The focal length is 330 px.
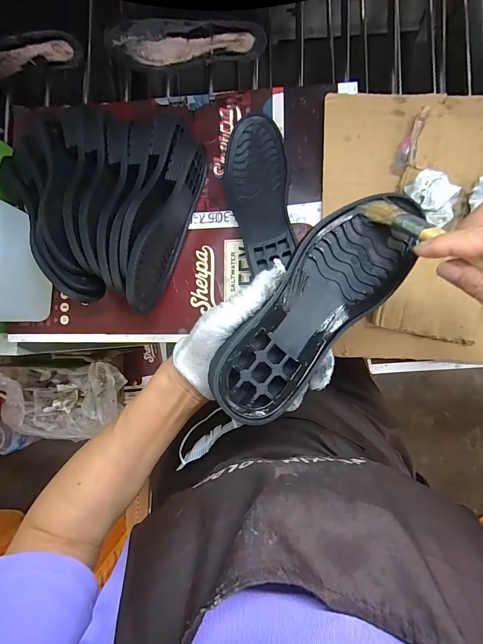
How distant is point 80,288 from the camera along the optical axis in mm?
381

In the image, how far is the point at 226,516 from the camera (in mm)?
202

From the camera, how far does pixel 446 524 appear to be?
0.214 metres

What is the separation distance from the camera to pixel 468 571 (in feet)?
0.612

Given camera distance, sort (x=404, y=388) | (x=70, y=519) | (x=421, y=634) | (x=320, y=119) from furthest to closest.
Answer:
(x=404, y=388)
(x=320, y=119)
(x=70, y=519)
(x=421, y=634)

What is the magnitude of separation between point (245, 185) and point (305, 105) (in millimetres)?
127

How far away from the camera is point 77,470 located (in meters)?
0.294

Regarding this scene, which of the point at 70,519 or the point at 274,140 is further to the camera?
the point at 274,140

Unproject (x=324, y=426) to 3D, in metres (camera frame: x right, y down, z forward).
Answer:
(0.096, 0.121, 0.381)

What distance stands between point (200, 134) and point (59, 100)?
10.04 inches

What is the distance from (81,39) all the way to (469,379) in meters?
1.343

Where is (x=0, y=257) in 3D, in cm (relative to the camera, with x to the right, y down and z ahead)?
(-25.1, -6.7, 34.5)

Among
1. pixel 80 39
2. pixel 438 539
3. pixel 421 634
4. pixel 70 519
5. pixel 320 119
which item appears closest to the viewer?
pixel 421 634

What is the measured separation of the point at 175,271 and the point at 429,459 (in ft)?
3.683

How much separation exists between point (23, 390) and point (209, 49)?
1.047m

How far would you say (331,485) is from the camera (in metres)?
0.205

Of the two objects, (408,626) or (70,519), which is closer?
(408,626)

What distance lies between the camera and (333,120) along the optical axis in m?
0.399

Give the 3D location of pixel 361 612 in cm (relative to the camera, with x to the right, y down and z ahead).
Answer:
(6.1, 14.8, 16.8)

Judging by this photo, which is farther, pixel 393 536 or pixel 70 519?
pixel 70 519

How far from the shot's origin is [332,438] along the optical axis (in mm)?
365

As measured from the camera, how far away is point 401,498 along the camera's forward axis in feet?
0.710

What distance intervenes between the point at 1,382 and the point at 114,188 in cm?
91.7
